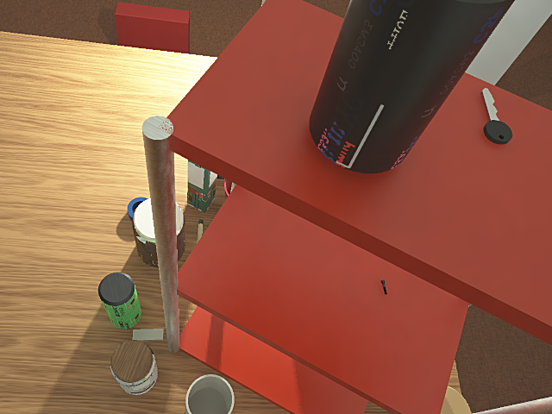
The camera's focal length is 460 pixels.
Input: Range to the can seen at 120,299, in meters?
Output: 0.671 meters
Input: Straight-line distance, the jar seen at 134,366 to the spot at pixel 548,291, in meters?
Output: 0.545 meters
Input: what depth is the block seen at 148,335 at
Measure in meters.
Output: 0.773 meters
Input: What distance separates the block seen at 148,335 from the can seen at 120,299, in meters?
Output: 0.130 meters
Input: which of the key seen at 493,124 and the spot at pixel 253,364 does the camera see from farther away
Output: the spot at pixel 253,364
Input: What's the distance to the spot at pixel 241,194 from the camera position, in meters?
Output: 0.604 meters
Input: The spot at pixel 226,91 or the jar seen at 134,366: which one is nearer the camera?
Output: the spot at pixel 226,91
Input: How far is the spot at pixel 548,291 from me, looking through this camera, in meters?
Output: 0.276 meters
